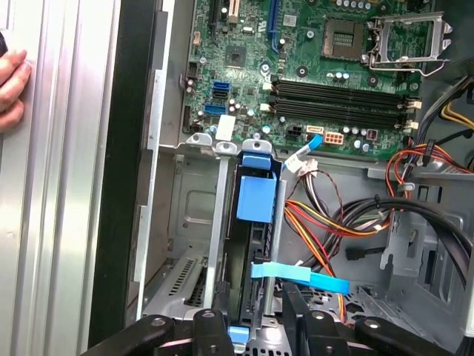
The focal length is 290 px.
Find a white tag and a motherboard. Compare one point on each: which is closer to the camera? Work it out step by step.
White tag: at (226, 122), depth ≈ 25.7 cm
Motherboard: at (278, 70), depth ≈ 31.0 cm
Compare the depths: 25.7 < 31.0
Closer to the camera: white tag
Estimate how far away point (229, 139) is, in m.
0.25
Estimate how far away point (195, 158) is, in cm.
32.9
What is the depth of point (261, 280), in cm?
18.5
